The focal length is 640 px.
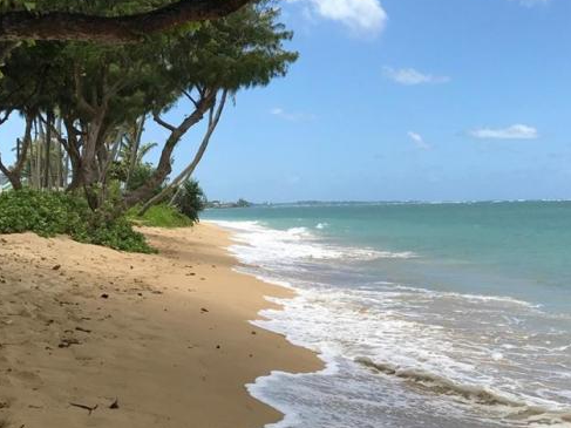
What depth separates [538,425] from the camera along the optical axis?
485 cm

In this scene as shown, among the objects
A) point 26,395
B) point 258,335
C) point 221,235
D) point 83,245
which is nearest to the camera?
point 26,395

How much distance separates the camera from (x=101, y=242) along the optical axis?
1500 cm

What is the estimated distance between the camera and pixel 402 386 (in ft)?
19.1

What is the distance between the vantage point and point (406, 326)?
8866mm

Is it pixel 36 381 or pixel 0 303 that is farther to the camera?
pixel 0 303

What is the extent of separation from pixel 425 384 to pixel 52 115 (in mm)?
17458

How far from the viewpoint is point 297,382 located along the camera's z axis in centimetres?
564

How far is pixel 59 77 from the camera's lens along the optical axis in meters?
15.3

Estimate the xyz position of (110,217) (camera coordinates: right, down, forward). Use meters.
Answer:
(-4.22, 0.09, 15.75)

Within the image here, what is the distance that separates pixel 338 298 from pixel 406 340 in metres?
3.86

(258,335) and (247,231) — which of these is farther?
(247,231)

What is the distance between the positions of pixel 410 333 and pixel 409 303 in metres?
3.04

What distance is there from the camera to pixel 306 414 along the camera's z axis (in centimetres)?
470

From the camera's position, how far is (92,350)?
5387 mm

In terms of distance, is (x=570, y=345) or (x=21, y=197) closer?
(x=570, y=345)

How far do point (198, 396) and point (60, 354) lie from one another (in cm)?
120

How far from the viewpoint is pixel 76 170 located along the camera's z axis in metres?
20.3

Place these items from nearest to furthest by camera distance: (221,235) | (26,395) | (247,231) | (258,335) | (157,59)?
1. (26,395)
2. (258,335)
3. (157,59)
4. (221,235)
5. (247,231)

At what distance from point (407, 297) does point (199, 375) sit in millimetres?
7469

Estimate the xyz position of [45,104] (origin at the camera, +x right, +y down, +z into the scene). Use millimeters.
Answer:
(-6543, -2970, 17834)

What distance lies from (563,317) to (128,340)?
24.3 feet

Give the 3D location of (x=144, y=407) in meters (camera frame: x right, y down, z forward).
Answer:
(-0.92, 1.26, 4.23)
